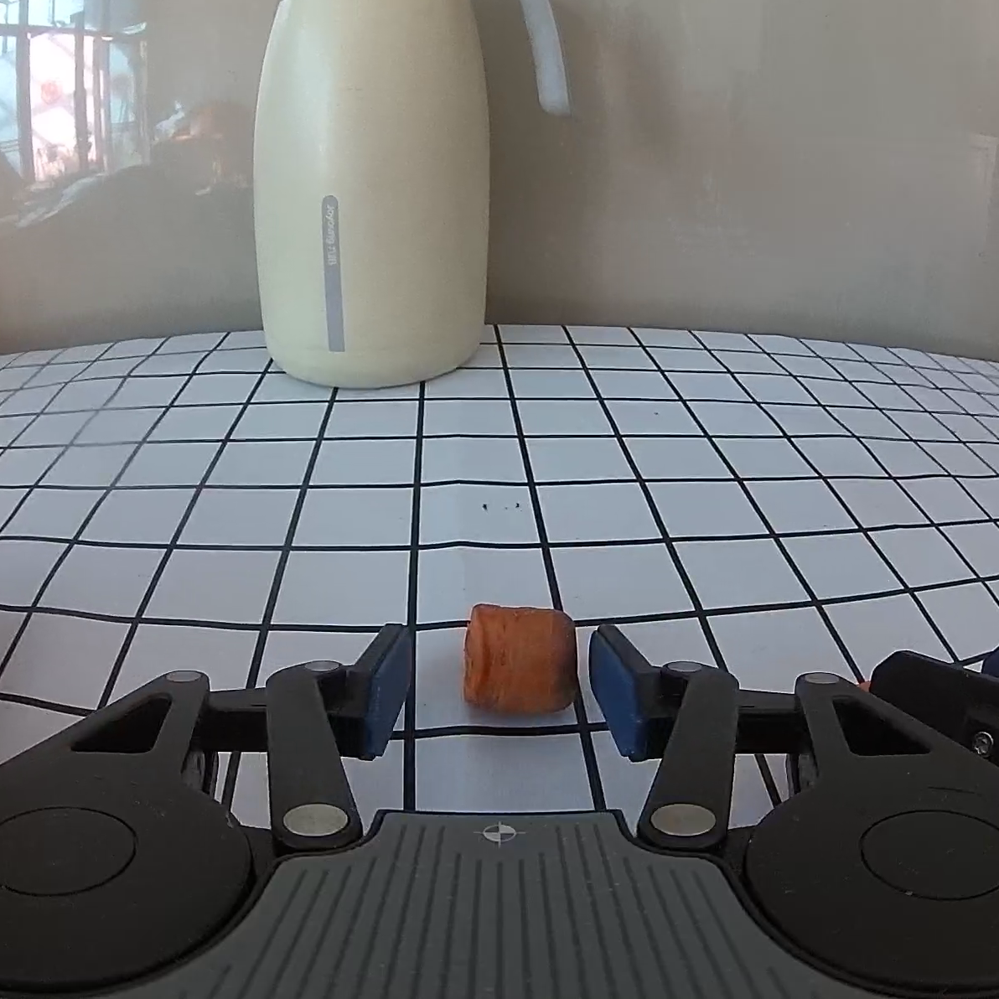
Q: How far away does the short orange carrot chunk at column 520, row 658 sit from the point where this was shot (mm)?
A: 148 millimeters.
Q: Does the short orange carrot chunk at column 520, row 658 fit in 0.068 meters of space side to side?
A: Yes.
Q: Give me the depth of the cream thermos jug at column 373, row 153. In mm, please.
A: 262 millimeters.
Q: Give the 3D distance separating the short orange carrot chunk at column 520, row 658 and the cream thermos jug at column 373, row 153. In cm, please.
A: 23.8 centimeters.
